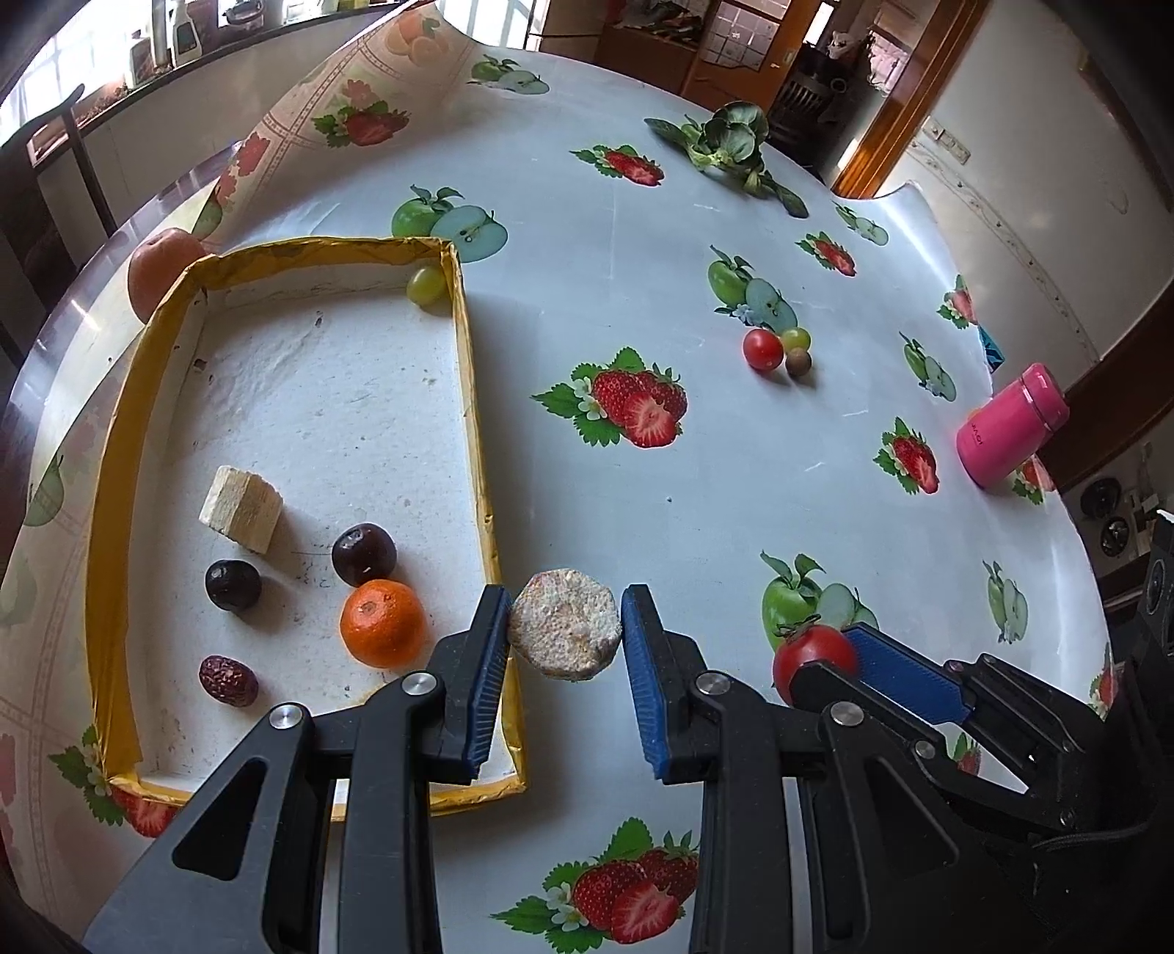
Would the brown fruit seen at [798, 362] need a longer hook than the crumbly-looking pale round cake to pull it in to the camera?
yes
Turned a quarter turn clockwise, would the cherry tomato seen at [761, 349] sit above the crumbly-looking pale round cake in the picture?
no
If the brown fruit seen at [798, 362] and the crumbly-looking pale round cake were packed in a box in reverse order from how the photo shows them, which side would the brown fruit seen at [798, 362] be on, left or right?
left
If the brown fruit seen at [798, 362] is the target, which direction of camera turn would worsen the aim, left or right?
left
If the camera's view of one object were obstructed by the other after lining them up, which would be doing the obstructing, the crumbly-looking pale round cake or the brown fruit seen at [798, 362]?
the crumbly-looking pale round cake
